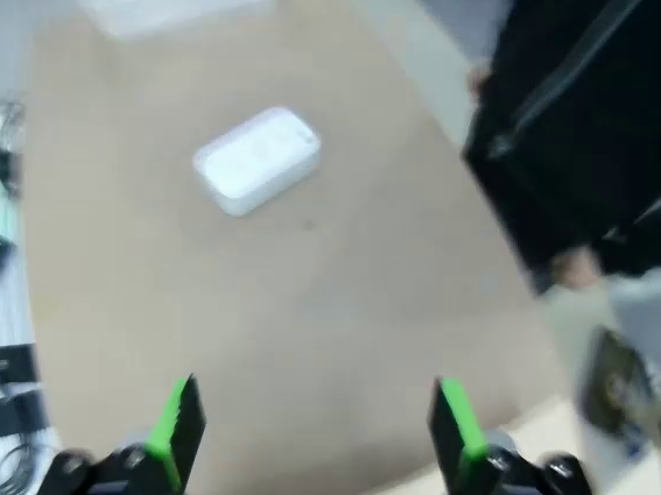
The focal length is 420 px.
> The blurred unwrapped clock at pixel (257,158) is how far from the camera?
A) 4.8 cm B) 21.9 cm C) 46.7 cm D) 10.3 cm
C)
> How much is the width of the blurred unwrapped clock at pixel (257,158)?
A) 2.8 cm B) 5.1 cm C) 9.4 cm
C)
